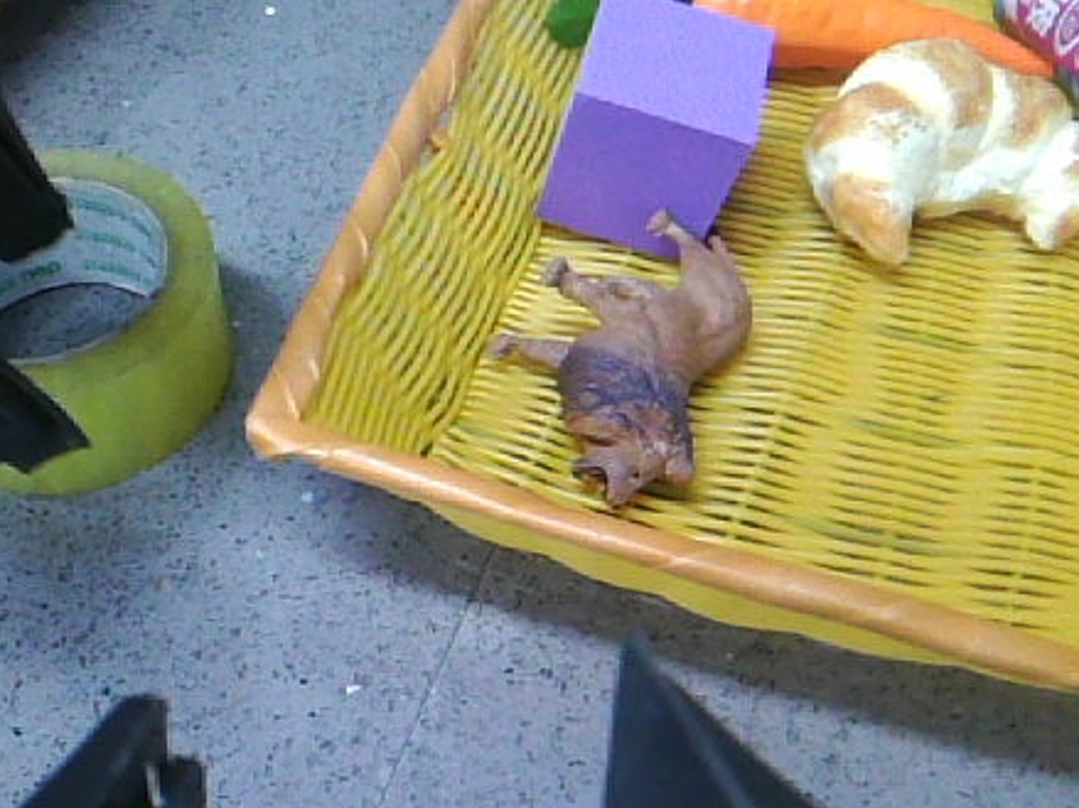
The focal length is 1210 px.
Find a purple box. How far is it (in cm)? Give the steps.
Location: (672, 79)
Edges: (625, 243), (697, 9)
Size in the image = sqrt((697 - 625)**2 + (243 - 9)**2) = 245 px
Real size ~ 8.1 cm
Depth = focal length * real size / size in the image = 1210 * 8.1 / 245 = 40.0 cm
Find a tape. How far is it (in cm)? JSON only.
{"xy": [143, 386], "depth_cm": 36.8}
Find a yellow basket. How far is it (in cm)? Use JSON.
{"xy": [930, 482], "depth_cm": 37.5}
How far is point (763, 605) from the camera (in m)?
0.290
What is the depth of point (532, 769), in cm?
33.3
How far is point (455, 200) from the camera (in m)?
0.405
